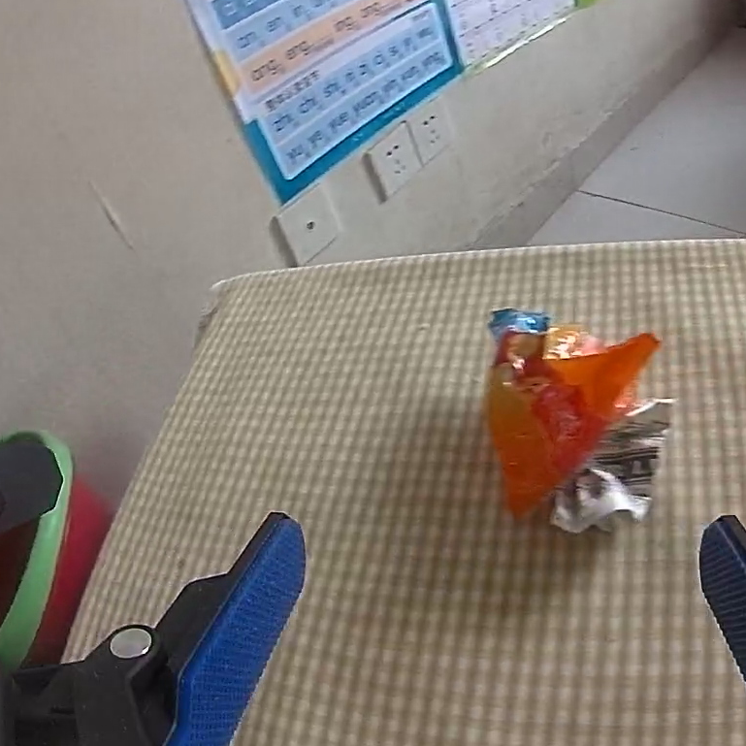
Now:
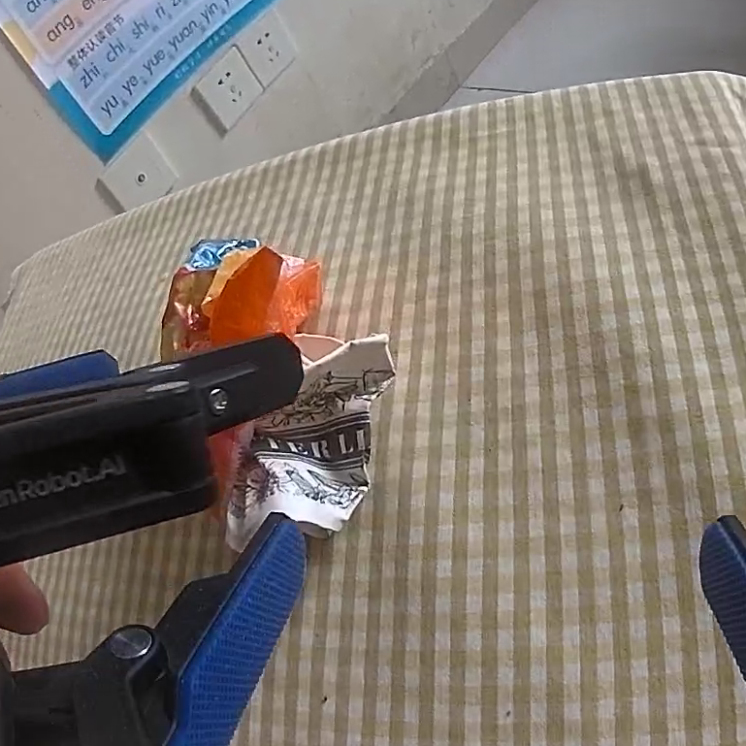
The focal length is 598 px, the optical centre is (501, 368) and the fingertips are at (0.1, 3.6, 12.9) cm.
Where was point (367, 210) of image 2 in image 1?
[612, 310]
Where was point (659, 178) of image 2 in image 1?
out of view
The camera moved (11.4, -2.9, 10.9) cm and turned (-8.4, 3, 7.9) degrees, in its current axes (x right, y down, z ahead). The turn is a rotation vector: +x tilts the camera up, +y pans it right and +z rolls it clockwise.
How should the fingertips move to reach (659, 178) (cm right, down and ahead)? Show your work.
Match in image 1: out of view, so can't triangulate
Depth by eye ≈ 25.4 cm
Right of the camera ≈ 7.1 cm
Down from the camera ≈ -8.6 cm
Offset = (right, down, depth) - fingertips = (7.1, -8.6, 25.4) - (0.1, 3.6, 12.9) = (7.0, -12.2, 12.5) cm
Would the fingertips close on that exact spot? no
